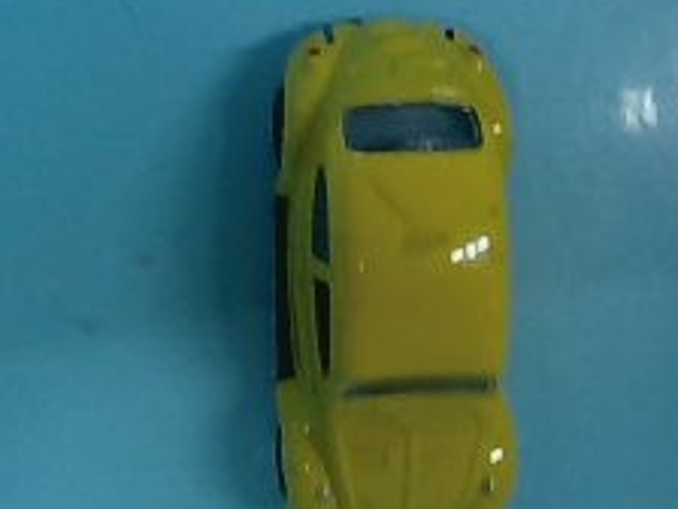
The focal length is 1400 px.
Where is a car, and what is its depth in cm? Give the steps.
Pixel: (394, 122)
Edges: (277, 279), (510, 275)
Apparent size = sqrt((510 - 277)^2 + (279 - 275)^2) = 233 px
Real size: about 4.6 cm
Distance from the camera = focal length * real size / apparent size = 1400 * 4.6 / 233 = 27.6 cm
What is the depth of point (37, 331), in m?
0.291
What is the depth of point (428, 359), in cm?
26.4
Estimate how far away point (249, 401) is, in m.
0.296
